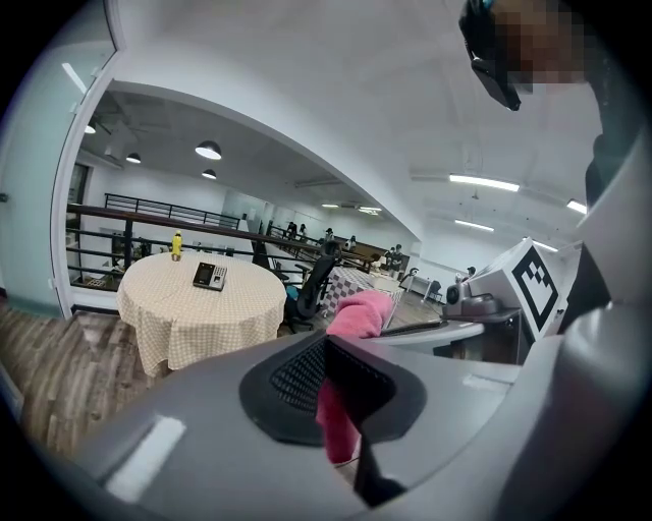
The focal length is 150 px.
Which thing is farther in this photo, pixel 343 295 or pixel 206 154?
pixel 206 154

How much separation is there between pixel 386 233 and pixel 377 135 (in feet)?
14.392

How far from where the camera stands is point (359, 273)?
8.369 feet

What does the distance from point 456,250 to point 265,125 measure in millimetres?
6999

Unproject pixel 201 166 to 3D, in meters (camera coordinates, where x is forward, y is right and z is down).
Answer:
(4.358, -4.722, -3.527)

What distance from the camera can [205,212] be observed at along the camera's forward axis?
17.503 ft

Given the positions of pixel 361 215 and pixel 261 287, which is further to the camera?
pixel 361 215

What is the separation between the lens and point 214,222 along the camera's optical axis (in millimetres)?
5938

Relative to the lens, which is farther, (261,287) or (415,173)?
(415,173)

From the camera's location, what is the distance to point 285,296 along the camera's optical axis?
3.376 ft

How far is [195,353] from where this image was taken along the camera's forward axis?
0.485 metres

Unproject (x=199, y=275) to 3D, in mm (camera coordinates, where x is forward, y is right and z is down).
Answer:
(706, -697, 89)

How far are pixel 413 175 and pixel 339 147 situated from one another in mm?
2964

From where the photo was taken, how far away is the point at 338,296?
1.960 m

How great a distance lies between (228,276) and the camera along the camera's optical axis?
3.146 feet

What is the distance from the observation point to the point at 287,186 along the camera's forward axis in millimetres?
7087

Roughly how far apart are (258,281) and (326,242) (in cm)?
70.6
